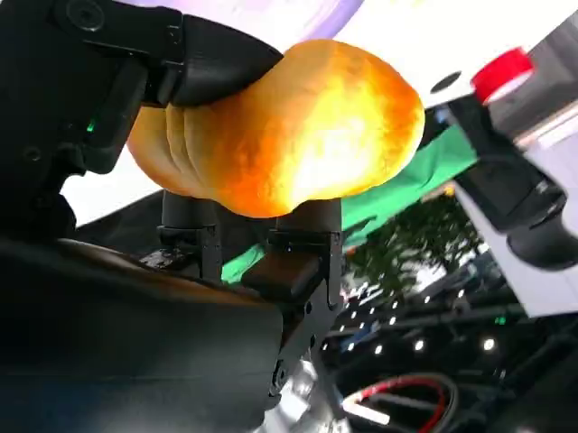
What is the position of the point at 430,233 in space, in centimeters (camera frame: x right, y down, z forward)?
(159.7, 15.1, 400.1)

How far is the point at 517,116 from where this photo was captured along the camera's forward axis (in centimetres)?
194.7

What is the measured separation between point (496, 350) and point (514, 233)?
11.957 ft

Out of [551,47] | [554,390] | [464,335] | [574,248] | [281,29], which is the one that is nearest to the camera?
[281,29]

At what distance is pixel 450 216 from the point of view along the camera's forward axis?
12.738 feet

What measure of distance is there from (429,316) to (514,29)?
4.853m

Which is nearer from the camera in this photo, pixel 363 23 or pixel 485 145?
pixel 363 23

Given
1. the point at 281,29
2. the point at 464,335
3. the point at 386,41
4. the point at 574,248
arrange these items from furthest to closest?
1. the point at 464,335
2. the point at 574,248
3. the point at 386,41
4. the point at 281,29

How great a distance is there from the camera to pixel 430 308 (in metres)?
4.818

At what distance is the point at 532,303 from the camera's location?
229.1 cm

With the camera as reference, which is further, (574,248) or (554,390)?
(554,390)

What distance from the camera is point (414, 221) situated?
159.68 inches

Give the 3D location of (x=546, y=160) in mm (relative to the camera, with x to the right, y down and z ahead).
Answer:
(1465, -341, 1992)

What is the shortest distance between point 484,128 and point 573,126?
27.60 inches

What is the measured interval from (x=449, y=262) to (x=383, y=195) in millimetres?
3554

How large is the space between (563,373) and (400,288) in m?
1.736

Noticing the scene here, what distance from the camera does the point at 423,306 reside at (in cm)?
486.6

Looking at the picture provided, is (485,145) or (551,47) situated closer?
(485,145)

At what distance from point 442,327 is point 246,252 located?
468.6 centimetres

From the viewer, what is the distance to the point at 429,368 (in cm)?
471.5

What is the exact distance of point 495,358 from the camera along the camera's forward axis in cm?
422.9

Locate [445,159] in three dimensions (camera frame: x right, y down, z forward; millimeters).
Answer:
(469, -183, 1057)

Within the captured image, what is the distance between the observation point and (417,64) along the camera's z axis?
481mm
